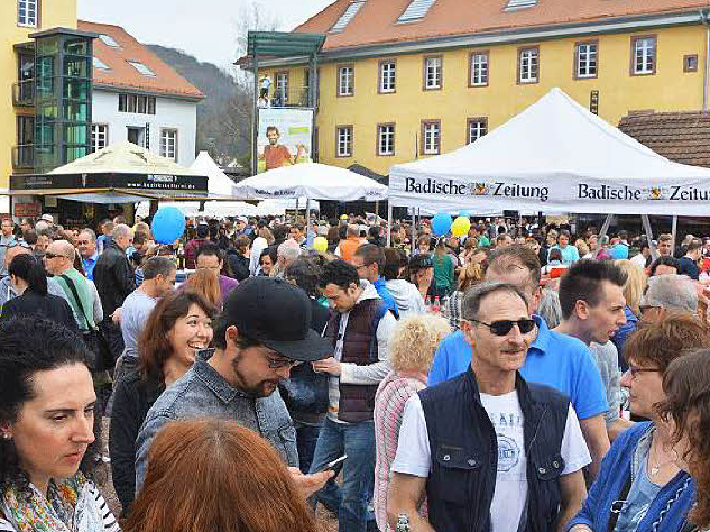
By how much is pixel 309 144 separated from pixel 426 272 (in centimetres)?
4170

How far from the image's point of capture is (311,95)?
53095 mm

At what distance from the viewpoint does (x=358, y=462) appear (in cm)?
623

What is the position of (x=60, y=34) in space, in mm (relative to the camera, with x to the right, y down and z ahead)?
(-13967, -10947, 46723)

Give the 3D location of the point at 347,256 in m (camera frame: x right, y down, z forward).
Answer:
(-0.10, -0.11, 11.86)

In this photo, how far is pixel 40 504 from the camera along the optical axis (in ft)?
7.53

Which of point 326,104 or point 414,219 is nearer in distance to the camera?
point 414,219

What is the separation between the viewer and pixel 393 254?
8907 mm

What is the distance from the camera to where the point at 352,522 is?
246 inches

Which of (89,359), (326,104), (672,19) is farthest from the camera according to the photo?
(326,104)

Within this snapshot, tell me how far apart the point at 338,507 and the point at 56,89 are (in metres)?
44.5

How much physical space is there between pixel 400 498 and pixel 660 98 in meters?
42.5

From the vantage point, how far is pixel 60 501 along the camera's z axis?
2419mm

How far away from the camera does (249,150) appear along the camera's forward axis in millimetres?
69096

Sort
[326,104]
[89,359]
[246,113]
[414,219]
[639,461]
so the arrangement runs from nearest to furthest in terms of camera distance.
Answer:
1. [89,359]
2. [639,461]
3. [414,219]
4. [326,104]
5. [246,113]

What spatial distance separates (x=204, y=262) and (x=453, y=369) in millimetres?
4344

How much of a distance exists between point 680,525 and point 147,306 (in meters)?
5.21

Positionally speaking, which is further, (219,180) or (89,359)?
(219,180)

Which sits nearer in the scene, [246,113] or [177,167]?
[177,167]

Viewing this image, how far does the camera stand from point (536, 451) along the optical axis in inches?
141

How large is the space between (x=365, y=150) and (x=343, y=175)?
34.2m

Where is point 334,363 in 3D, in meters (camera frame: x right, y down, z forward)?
(-0.12, 0.60, 6.05)

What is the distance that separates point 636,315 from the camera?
6.80m
